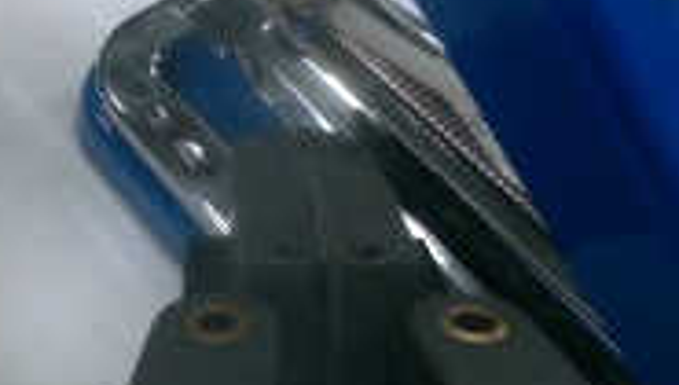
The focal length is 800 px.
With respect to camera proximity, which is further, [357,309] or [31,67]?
[31,67]

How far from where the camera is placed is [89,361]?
0.366 feet

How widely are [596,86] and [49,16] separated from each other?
4.46 inches

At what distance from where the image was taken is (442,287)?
0.243ft

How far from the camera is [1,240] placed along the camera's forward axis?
12.0cm

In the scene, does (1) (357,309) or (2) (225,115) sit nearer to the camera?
(1) (357,309)

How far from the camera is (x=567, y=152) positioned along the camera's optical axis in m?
0.07

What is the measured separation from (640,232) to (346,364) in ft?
0.09

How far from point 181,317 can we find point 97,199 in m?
0.07

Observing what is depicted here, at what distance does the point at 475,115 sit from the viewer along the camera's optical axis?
102 mm

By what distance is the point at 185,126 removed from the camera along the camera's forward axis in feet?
0.38

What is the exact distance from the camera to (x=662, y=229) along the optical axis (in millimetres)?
71

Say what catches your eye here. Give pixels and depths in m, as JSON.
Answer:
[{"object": "chrome staple rail", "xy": [266, 56], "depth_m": 0.114}, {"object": "tilted blue lid", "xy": [622, 16], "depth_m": 0.065}]

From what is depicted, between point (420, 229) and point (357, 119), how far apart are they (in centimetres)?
1.6

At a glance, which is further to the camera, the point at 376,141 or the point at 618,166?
the point at 376,141

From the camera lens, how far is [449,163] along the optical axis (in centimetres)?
9.8

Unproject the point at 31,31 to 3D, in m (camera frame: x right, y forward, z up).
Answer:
(-0.059, 0.144, 0.031)

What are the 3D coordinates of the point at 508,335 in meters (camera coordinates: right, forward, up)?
(0.013, 0.064, -0.011)
